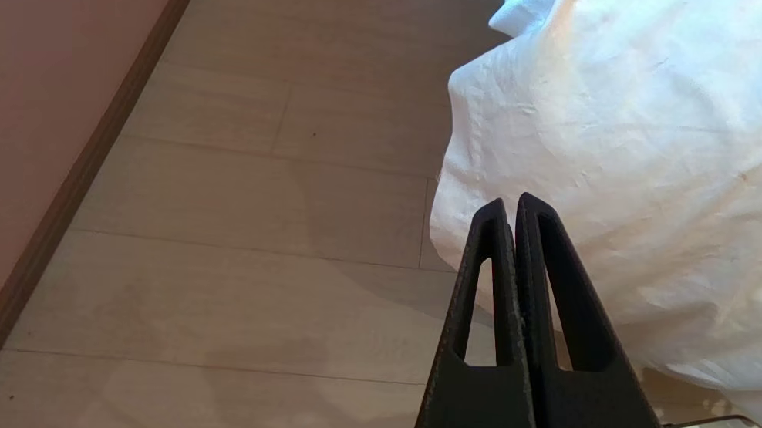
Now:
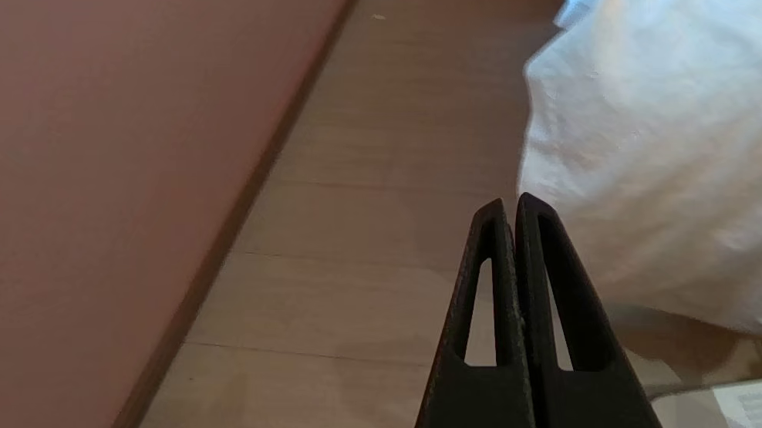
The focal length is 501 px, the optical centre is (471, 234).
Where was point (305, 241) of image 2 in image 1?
[169, 220]
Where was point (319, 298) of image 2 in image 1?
[188, 293]
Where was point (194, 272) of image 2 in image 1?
[14, 261]
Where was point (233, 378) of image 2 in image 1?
[74, 394]
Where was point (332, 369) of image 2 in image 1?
[204, 381]
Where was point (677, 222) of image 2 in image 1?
[603, 276]
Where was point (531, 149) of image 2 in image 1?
[447, 175]
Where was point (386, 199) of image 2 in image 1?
[273, 170]
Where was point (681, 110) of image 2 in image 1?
[626, 168]
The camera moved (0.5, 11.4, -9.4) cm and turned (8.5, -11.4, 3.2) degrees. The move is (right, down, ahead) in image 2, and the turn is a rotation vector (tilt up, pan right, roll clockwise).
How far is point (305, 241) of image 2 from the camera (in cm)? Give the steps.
Match in image 1: (169, 220)
Lens distortion: small
Corrected for the turn = (169, 220) rotated by (-8.5, 11.4, -3.2) degrees = (292, 306)
Parallax in y = 306 - 241 = 65 px
Pixels from centre = 306 - 234 = 72 px
Depth = (focal length · move down - pixels from centre · move ahead) / parallax = (501 · 11.4 - 72 · (-9.4)) / 65 = (5711.4 - (-676.8)) / 65 = 6388.2 / 65 = 98.3 cm
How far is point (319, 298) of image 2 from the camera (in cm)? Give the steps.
Match in image 1: (188, 293)
Lens distortion: small
Corrected for the turn = (188, 293) rotated by (-8.5, 11.4, -3.2) degrees = (307, 374)
Parallax in y = 374 - 298 = 76 px
Pixels from centre = 374 - 234 = 140 px
Depth = (focal length · move down - pixels from centre · move ahead) / parallax = (501 · 11.4 - 140 · (-9.4)) / 76 = (5711.4 - (-1316)) / 76 = 7027.4 / 76 = 92.5 cm
